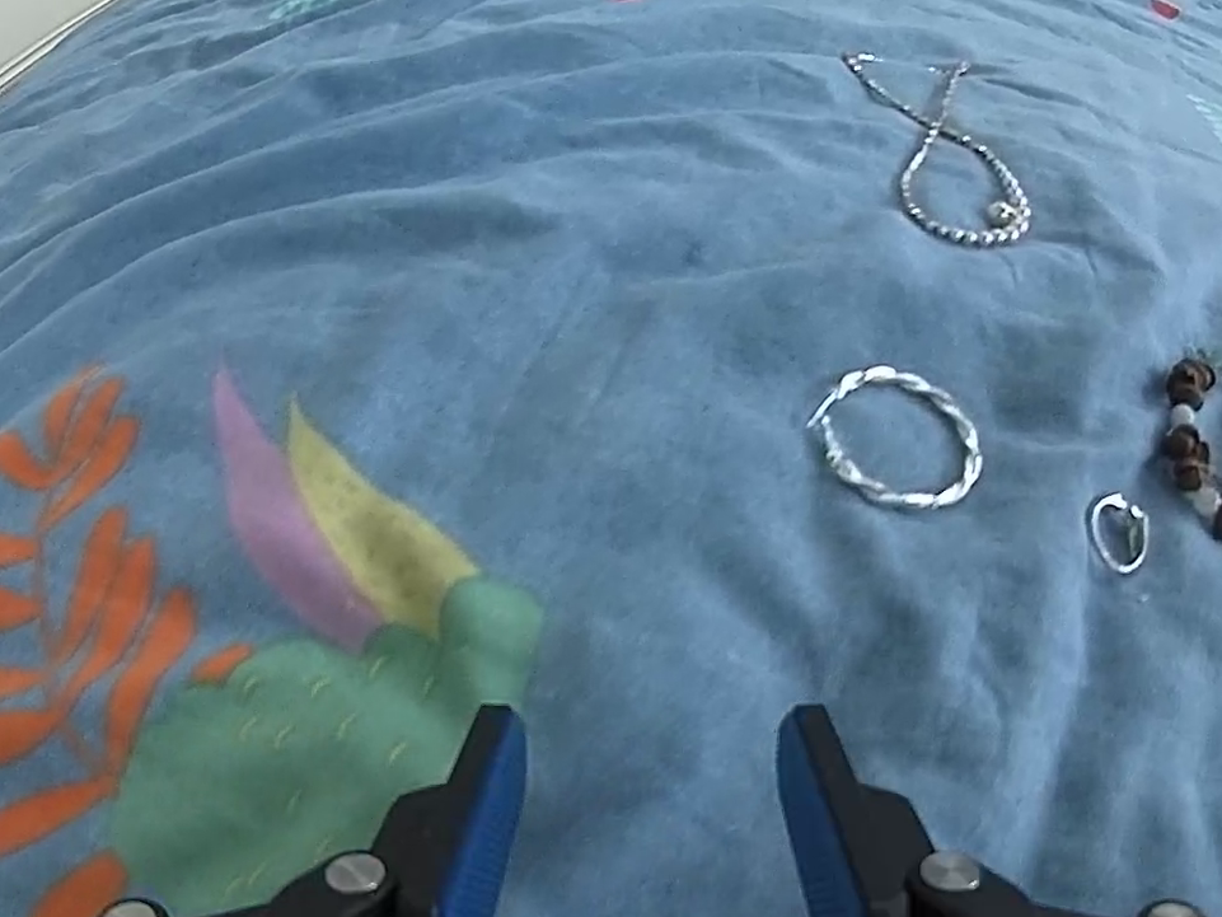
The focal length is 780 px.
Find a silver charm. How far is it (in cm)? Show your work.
Position in the image: (851, 476)
Endpoints: (827, 393), (970, 488)
Apparent size = sqrt((970 - 827)**2 + (488 - 393)**2) = 172 px
Physical size ~ 4.0 cm
Distance = focal length * physical size / apparent size = 780 * 4.0 / 172 = 18.1 cm
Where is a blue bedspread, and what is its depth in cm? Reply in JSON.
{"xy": [356, 355], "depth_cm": 17.8}
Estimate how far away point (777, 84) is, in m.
0.257
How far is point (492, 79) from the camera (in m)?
0.254
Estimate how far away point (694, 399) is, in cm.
17.6
